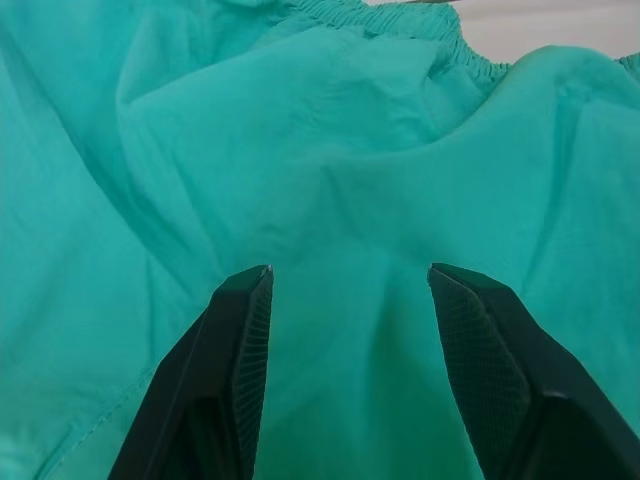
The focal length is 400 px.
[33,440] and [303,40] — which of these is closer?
[33,440]

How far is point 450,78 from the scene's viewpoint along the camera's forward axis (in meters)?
0.157

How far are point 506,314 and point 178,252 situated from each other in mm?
99

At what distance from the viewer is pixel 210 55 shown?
166mm

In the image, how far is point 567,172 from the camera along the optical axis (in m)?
0.134

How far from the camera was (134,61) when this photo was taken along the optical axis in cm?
14.9

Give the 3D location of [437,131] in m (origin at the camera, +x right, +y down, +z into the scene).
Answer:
(0.042, -0.040, 0.143)

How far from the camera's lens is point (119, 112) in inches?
5.26

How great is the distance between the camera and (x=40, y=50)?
0.149 m

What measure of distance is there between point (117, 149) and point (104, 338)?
2.74 inches

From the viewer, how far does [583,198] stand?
13.0 cm

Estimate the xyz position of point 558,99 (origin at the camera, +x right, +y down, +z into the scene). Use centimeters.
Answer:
(8.6, -5.2, 14.1)

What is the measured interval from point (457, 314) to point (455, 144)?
0.067 metres

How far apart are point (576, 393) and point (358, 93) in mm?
120

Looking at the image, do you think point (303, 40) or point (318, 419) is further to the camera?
point (303, 40)

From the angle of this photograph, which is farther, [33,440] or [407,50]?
[407,50]

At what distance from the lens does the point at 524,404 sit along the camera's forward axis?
61mm

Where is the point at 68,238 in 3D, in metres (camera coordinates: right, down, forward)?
(-0.076, -0.001, 0.118)

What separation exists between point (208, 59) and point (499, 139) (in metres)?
0.120

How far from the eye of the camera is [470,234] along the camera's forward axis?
12.3cm

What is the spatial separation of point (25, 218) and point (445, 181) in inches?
5.15
